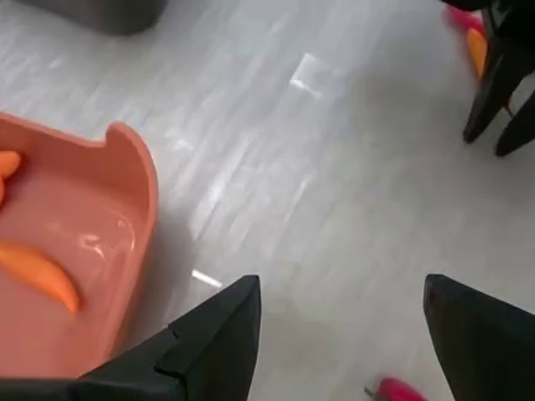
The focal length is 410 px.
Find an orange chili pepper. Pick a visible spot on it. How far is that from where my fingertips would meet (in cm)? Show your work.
Where the fingertips would meet: pixel (343, 301), depth ≈ 11.0 cm
Orange chili pepper: pixel (33, 268), depth ≈ 19.5 cm
Ahead = object depth - fingertip depth = 19.5 - 11.0 = 8.5 cm
Right of the fingertips ≈ -14.2 cm
Down from the fingertips ≈ 0.0 cm
Straight-line distance = √(ahead² + right² + down²) = √(8.5² + (-14.2)² + 0.0²) = 16.5 cm
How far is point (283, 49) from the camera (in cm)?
25.4
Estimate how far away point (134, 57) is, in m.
0.24
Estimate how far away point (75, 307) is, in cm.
19.8
